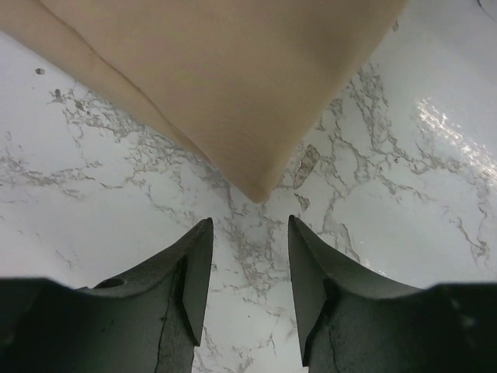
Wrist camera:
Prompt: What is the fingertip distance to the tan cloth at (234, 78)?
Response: Approximately 2.9 inches.

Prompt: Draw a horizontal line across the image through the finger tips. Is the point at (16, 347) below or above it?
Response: Below.

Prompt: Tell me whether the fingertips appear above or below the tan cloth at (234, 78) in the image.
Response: Below.

